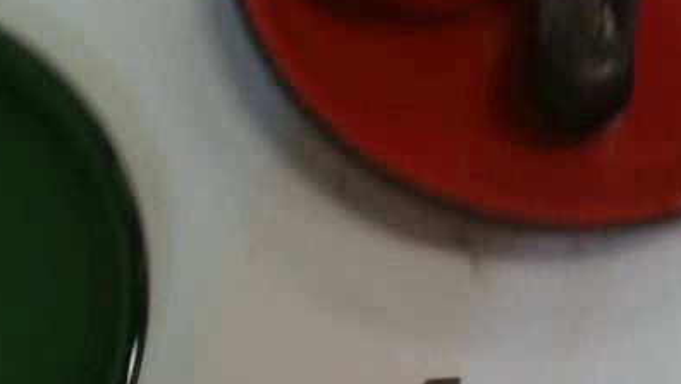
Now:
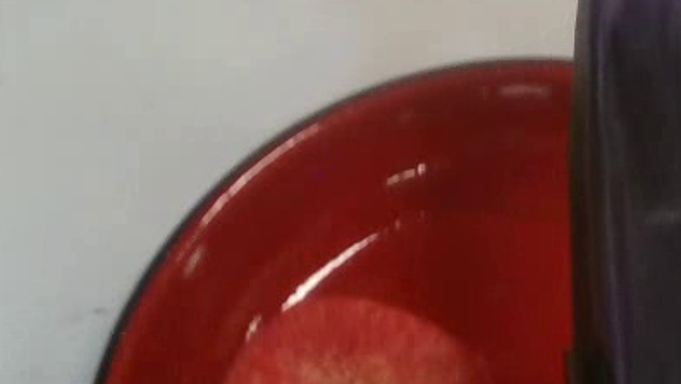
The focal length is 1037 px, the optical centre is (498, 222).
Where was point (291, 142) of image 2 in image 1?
out of view
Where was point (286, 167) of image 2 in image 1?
out of view
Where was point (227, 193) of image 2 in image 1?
out of view
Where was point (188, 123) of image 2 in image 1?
out of view
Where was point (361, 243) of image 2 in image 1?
out of view
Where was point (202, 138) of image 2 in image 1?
out of view
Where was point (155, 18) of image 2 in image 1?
out of view
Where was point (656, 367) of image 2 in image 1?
out of view
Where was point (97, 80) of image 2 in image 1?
out of view
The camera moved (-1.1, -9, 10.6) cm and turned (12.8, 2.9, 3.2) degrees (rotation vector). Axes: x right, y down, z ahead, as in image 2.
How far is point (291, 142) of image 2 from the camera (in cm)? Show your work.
Same point in image 1: out of view, so can't triangulate
Depth by eye ≈ 32.1 cm
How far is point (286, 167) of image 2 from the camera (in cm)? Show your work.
Same point in image 1: out of view, so can't triangulate
Depth by eye ≈ 32.2 cm
